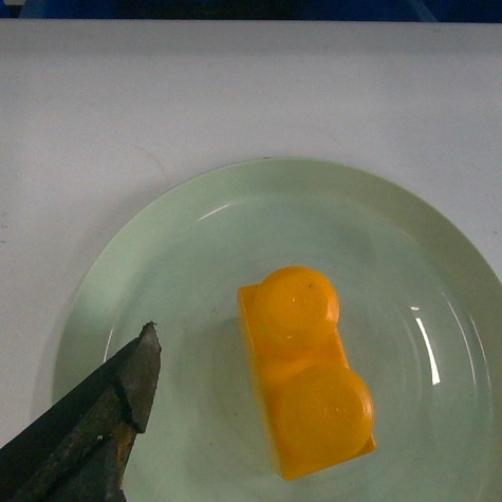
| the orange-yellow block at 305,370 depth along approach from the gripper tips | 0.018 metres |
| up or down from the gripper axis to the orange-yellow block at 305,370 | down |
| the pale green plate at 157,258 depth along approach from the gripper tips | 0.083 metres |
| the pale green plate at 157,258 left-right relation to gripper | left |
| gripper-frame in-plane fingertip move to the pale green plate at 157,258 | 0.066 metres to the left, then 0.023 metres down |
